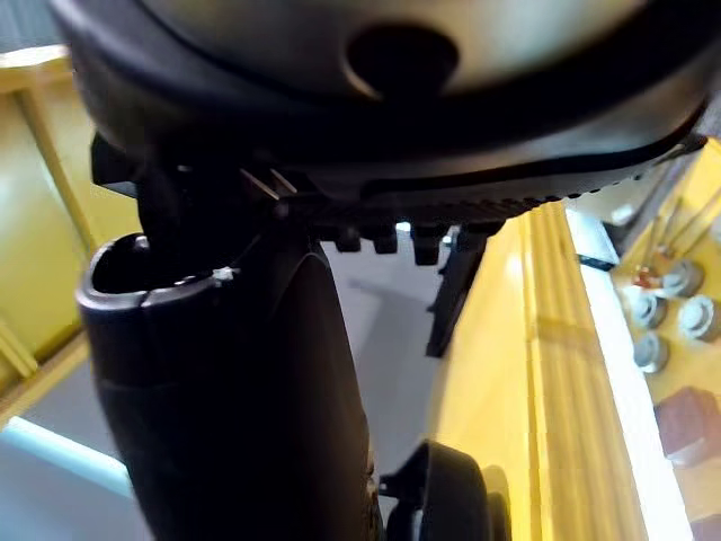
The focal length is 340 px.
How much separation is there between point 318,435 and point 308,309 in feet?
0.088

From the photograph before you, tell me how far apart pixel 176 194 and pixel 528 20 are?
0.057 meters

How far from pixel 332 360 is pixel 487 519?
0.123 metres

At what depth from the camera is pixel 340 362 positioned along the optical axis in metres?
0.078

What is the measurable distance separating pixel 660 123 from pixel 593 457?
0.482 feet

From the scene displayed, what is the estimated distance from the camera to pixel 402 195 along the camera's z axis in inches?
2.46

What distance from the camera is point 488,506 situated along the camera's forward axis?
14.9cm

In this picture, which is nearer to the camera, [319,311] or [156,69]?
[156,69]

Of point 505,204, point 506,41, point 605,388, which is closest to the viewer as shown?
point 506,41

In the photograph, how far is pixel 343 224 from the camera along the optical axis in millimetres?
71

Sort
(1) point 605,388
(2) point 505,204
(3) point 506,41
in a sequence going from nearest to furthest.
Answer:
(3) point 506,41
(2) point 505,204
(1) point 605,388

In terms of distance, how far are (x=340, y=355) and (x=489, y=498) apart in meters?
0.129

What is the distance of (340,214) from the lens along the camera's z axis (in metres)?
0.067

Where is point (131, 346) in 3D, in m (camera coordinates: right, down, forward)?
(-0.036, 0.011, 0.053)

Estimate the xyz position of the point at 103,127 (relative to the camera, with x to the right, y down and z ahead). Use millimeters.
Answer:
(-44, -25, 56)

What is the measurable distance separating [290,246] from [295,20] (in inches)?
1.34

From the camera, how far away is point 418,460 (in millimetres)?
172

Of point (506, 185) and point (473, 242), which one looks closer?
point (506, 185)

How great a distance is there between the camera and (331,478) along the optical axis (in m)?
0.076

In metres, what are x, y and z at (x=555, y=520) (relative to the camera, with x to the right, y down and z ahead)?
(0.069, 0.089, 0.124)

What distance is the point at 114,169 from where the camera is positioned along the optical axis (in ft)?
0.231

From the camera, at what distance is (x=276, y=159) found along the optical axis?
53mm

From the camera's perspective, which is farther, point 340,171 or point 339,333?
point 339,333
